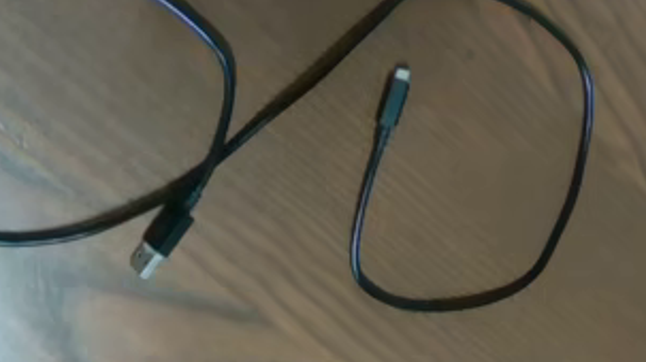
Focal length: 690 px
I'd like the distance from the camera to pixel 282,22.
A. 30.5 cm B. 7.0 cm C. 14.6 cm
A
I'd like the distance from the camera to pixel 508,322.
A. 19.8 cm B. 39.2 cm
B
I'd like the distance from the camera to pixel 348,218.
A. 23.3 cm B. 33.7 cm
B
